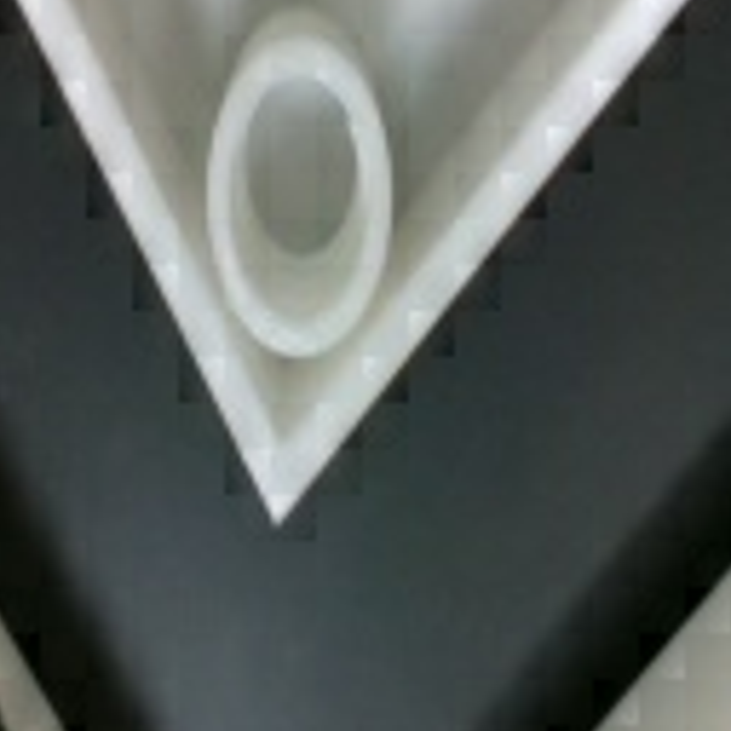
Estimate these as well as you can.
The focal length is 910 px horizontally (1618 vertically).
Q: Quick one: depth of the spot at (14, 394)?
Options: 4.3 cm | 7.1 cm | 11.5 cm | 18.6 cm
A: 18.6 cm
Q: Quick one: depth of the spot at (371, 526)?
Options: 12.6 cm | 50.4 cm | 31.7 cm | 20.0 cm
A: 20.0 cm
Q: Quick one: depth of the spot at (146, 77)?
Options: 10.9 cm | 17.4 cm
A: 17.4 cm
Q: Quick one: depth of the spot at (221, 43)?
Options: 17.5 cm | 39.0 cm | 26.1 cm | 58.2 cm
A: 17.5 cm
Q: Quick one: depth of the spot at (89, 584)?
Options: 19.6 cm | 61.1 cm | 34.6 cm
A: 19.6 cm
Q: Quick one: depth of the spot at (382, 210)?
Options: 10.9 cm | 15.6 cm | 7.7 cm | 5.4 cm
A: 15.6 cm
